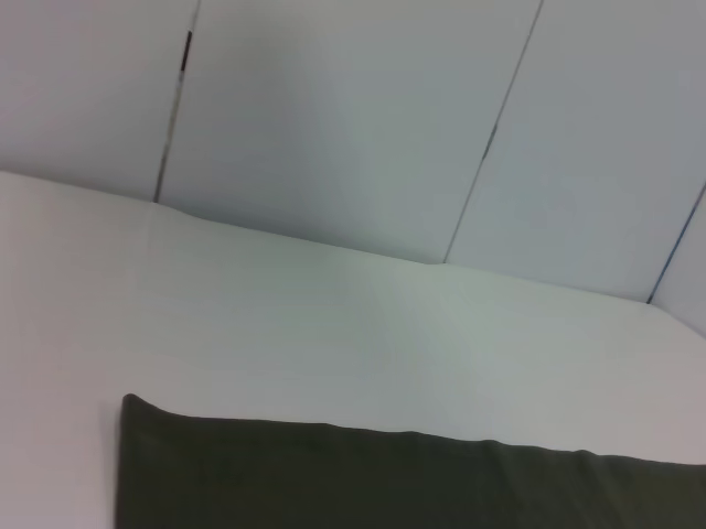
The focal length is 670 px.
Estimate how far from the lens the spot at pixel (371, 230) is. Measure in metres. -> ~0.886 m.
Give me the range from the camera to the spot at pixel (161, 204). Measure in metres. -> ~0.808 m.
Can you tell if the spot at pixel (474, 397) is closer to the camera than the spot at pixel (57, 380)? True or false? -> False.
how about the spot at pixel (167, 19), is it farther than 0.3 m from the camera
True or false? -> True.
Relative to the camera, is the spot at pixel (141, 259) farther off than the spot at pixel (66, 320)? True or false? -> True.
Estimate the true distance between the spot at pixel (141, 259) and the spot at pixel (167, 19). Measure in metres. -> ~0.270 m.
